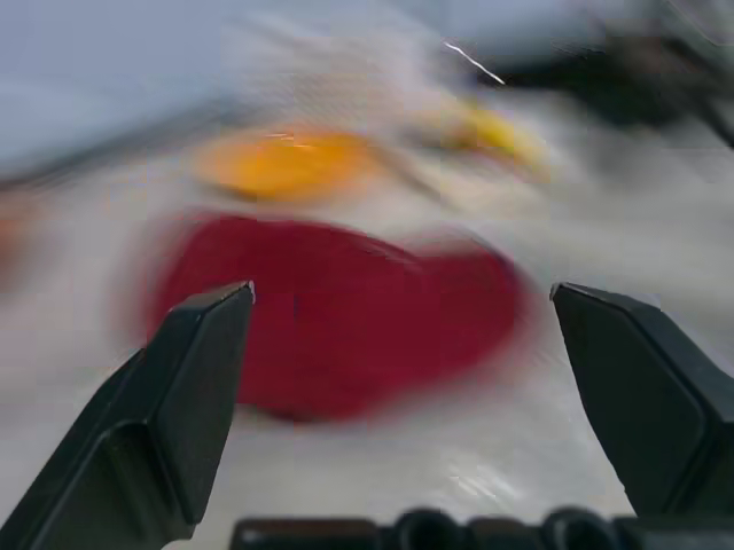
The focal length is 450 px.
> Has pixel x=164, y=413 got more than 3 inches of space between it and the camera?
No
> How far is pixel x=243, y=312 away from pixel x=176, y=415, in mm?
35 millimetres
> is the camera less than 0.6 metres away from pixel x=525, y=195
Yes
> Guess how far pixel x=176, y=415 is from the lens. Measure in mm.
65 millimetres
